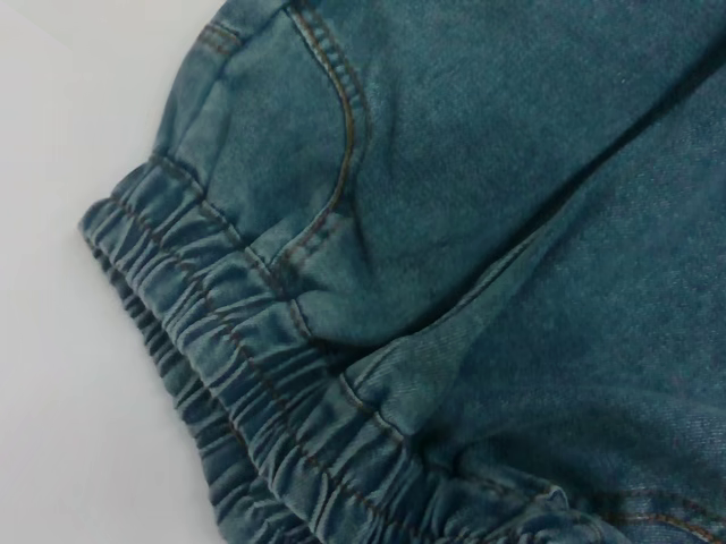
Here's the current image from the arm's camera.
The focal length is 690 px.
Estimate how far from the lens the point at (159, 391) is. I need it in centimetres.
25.5
How much distance separates the camera from the point at (277, 451)? I need it in centimetres.
23.7
Depth to the point at (588, 102), please. I need it in centimetres.
25.9
Need depth of the point at (90, 263) from the camera. I need it in centimetres.
26.8
What's the depth to the point at (656, 401)? I need it in centimetres.
23.3
The point at (371, 142) is how far from the camera? I need it in centimetres.
26.3
